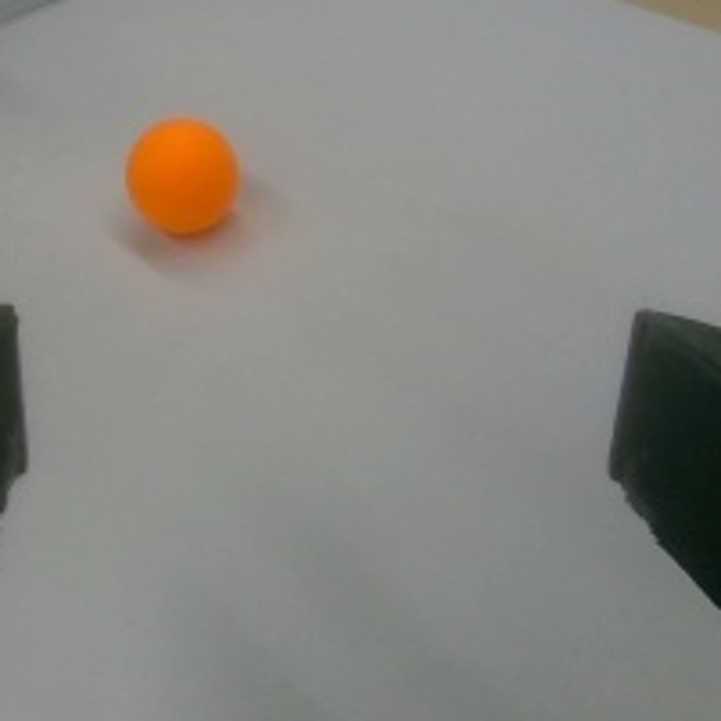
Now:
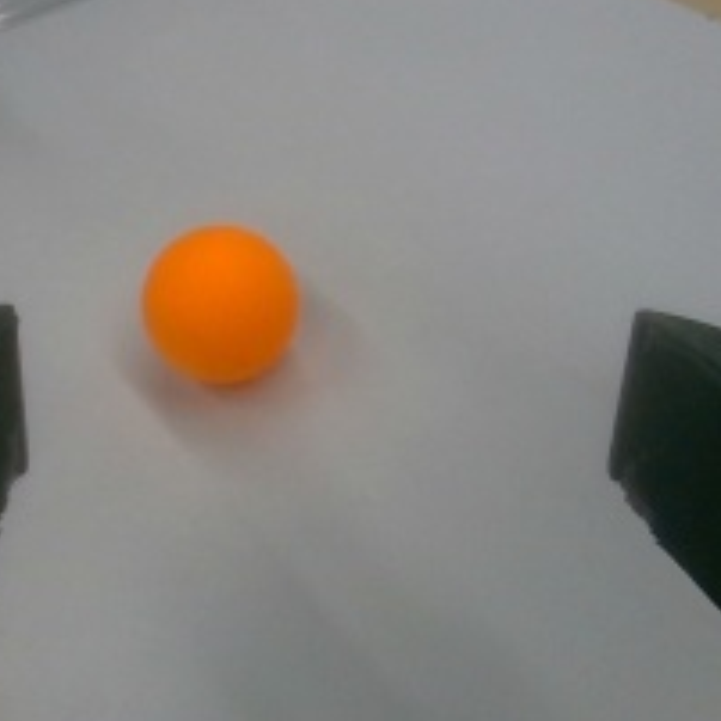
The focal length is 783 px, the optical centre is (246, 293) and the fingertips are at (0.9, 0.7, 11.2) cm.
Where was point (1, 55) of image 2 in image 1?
out of view
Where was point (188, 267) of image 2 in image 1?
[158, 143]
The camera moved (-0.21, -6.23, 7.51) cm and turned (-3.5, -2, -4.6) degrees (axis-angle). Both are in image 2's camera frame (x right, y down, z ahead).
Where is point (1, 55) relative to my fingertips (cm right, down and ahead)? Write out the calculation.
In image 1: out of view, so can't triangulate
Depth ≈ 32.2 cm
Right of the camera = (x − centre x) × depth / focal length = (1 − 246) × 32.2 / 783 = -10.1 cm
Down from the camera = (y − centre y) × depth / focal length = (55 − 293) × 32.2 / 783 = -9.8 cm
From the fingertips = (right, down, depth) − fingertips = (-10.1, -9.8, 32.2) − (0.9, 0.7, 11.2) = (-11.0, -10.5, 21.0) cm
Between the fingers? no
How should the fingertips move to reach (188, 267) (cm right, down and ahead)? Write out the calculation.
In image 1: (158, 143)
Lens distortion: small
With the camera's turn undone = (158, 143) rotated by (3.5, 2, 4.6) degrees = (199, 88)
Parallax in y = 88 − 267 = -179 px
Pixels from centre = 88 − 293 = -205 px
Depth = (focal length × move down − pixels from centre × move ahead) / parallax = (783 × (-6.23) − (-205) × 7.51) / (-179) = (-4878.09 − (-1539.55)) / (-179) = -3338.54 / (-179) = 18.7 cm
Right of the camera = (x − centre x) × depth / focal length = (188 − 246) × 18.7 / 783 = -1.4 cm
Down from the camera = (y − centre y) × depth / focal length = (267 − 293) × 18.7 / 783 = -0.6 cm
From the fingertips = (right, down, depth) − fingertips = (-1.4, -0.6, 18.7) − (0.9, 0.7, 11.2) = (-2.3, -1.3, 7.5) cm
Between the fingers? no
